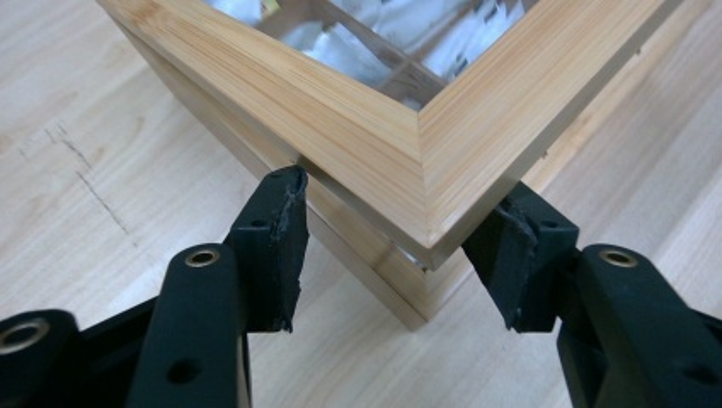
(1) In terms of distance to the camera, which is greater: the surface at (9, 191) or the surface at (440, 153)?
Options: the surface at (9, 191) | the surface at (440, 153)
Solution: the surface at (9, 191)
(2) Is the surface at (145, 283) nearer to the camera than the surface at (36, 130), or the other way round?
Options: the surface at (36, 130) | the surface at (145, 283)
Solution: the surface at (145, 283)
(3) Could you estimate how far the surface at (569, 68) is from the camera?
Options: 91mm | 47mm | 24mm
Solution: 91mm
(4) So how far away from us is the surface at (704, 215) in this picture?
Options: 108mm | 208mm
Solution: 208mm
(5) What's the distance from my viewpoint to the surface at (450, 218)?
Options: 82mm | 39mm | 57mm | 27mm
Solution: 82mm
